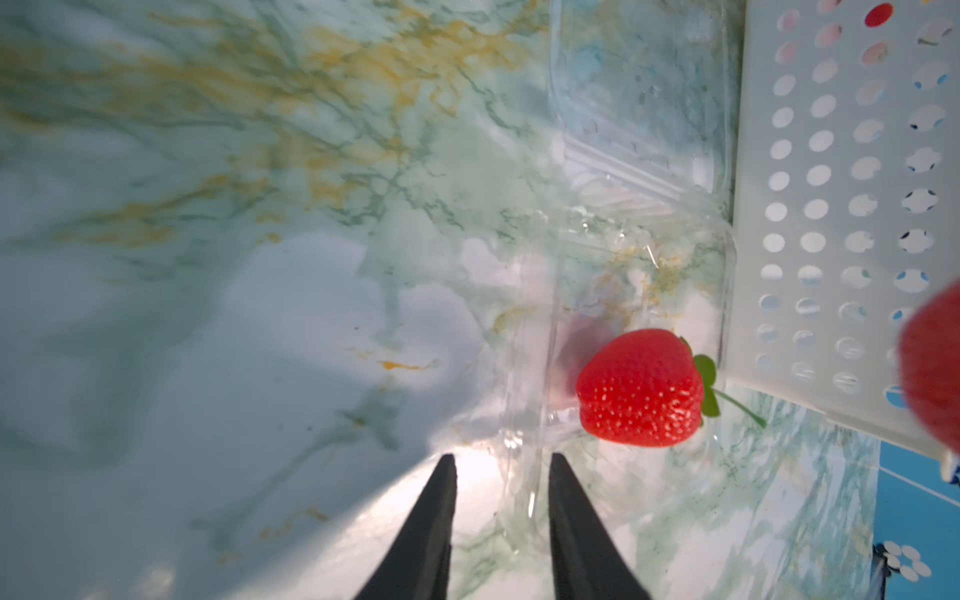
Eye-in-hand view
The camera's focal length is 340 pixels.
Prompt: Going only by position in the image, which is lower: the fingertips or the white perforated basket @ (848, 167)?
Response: In the image, the fingertips appear lower than the white perforated basket @ (848, 167).

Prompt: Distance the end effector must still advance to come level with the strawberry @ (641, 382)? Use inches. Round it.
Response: Still 1 inch.

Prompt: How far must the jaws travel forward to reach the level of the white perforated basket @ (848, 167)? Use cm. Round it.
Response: I'd say 9 centimetres.

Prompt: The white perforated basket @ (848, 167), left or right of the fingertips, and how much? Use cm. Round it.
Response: It's 16 centimetres right.

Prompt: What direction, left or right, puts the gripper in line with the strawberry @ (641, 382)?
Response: From what I can see, right.

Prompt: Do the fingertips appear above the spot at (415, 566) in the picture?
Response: Yes.

